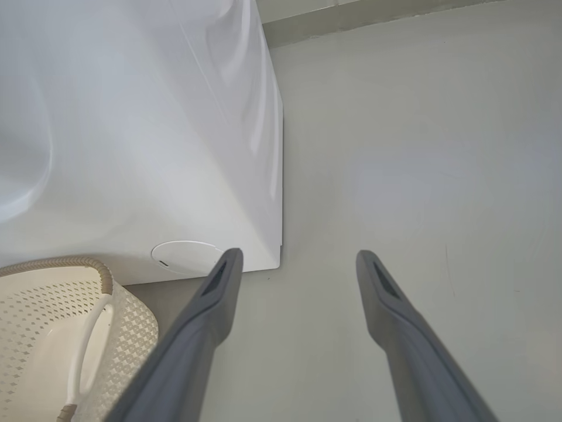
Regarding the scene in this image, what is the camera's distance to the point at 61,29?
15.6cm

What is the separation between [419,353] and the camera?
0.063 metres

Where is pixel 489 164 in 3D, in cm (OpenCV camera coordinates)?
(33.9, -7.5, 45.4)

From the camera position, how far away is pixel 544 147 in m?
0.446

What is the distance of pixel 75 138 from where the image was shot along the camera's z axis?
220 millimetres

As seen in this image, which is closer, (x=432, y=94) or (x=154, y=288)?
(x=154, y=288)

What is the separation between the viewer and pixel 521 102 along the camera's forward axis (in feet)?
1.703

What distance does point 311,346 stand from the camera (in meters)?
0.361

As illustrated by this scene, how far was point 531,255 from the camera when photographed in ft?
1.169

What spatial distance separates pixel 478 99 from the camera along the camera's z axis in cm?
55.1

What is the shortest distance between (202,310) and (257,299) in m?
0.357

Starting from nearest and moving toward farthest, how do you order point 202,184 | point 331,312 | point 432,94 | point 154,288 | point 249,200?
point 202,184 < point 249,200 < point 331,312 < point 154,288 < point 432,94

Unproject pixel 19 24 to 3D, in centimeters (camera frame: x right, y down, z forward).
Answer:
(-14.4, -10.3, 15.4)

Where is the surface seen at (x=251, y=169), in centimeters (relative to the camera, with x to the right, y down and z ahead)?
(-3.4, -4.7, 33.1)

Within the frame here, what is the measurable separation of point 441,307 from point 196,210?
0.311 m

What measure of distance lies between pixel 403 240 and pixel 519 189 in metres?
0.195

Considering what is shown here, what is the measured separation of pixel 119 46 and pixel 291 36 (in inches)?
33.34

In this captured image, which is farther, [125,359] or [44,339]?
[44,339]

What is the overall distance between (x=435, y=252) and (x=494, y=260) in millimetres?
71

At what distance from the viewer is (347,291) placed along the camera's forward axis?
0.391 m

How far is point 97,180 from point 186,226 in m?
0.097

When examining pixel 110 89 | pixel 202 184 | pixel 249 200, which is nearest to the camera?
pixel 110 89

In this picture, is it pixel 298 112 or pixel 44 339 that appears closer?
pixel 44 339
